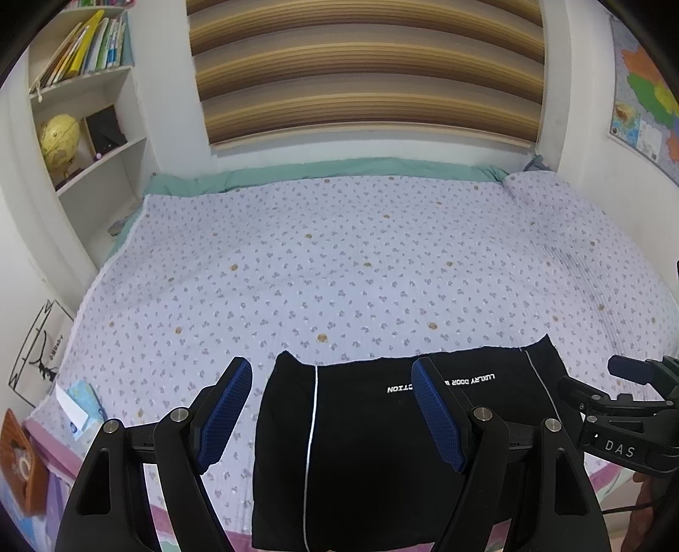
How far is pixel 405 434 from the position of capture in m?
0.313

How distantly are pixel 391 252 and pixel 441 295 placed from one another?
0.189 metres

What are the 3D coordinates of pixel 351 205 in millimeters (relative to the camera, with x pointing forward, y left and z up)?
(864, -61, 289)

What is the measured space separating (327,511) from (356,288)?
0.481 m

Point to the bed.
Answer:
[340,263]

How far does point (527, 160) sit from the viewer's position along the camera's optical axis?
906mm

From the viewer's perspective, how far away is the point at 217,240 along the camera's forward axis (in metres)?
0.784

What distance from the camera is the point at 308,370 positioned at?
0.422m

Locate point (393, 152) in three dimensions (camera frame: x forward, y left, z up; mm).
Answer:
(982, -253, 582)

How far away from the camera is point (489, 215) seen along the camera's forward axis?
824mm

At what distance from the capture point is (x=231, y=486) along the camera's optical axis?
12.84 inches

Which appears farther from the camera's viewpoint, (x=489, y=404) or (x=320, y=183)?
(x=320, y=183)

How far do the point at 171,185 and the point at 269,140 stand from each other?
0.494 meters

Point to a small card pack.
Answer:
(81, 408)

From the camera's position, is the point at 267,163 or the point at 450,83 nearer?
the point at 450,83

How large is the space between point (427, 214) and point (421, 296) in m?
0.371

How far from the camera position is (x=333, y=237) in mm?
757

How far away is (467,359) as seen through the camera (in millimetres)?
401

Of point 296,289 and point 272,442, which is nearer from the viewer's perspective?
point 272,442
